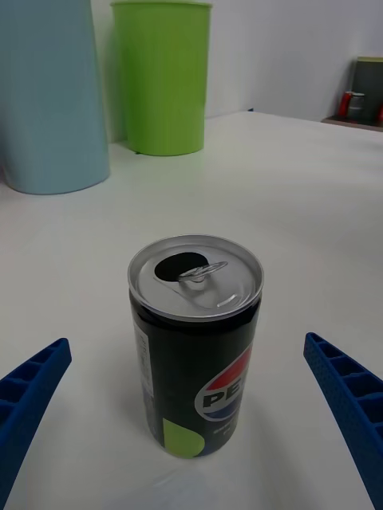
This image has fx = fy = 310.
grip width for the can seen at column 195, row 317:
2 in
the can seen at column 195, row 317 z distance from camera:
4 in
